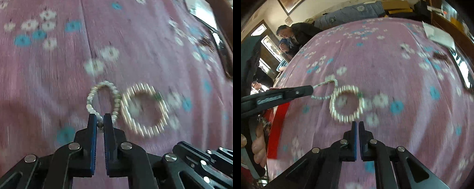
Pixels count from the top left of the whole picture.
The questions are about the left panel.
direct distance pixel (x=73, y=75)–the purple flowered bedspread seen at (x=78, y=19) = 10 cm.
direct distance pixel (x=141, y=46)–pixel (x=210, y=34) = 29 cm.
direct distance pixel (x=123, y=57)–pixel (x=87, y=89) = 7 cm.
